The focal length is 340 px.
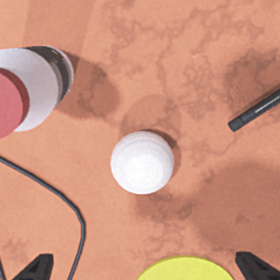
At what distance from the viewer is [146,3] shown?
9.81 inches

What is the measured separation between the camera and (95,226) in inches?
11.77

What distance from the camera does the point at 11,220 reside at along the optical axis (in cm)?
29.1

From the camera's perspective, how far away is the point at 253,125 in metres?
0.282

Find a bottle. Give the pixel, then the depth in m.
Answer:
(9, 94), 0.135 m

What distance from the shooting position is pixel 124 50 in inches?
10.13

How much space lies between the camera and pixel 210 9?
0.254 m

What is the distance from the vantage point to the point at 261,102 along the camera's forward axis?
10.67 inches

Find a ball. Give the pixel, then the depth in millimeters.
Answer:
[142, 162], 234 millimeters
